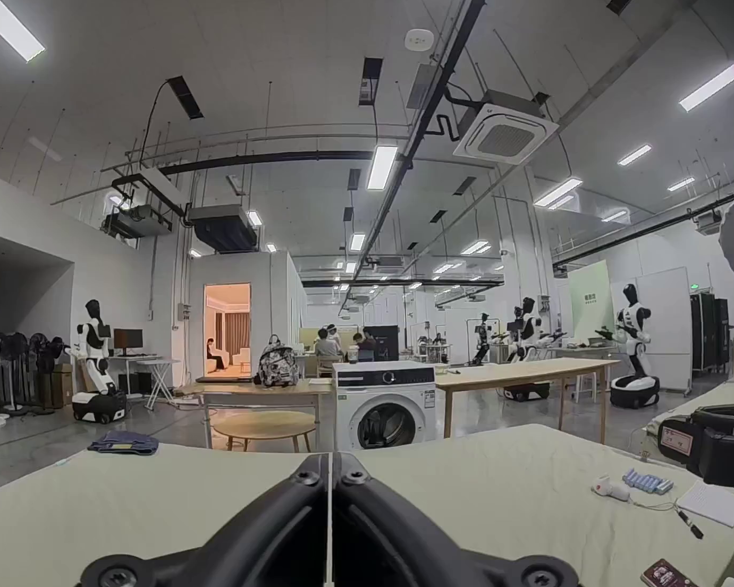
- Need depth of the surface at column 202, row 127 from the camera.
- 495 centimetres.
- Can you tell how far the surface at column 273, row 166 is from the camera?
- 688 centimetres.
- If I drew a straight line from the surface at column 152, row 132 to the surface at column 369, row 393, how long would it be?
- 662 centimetres.
- is the surface at column 369, row 393 more distant from the lens than the surface at column 242, row 172
- Nope.
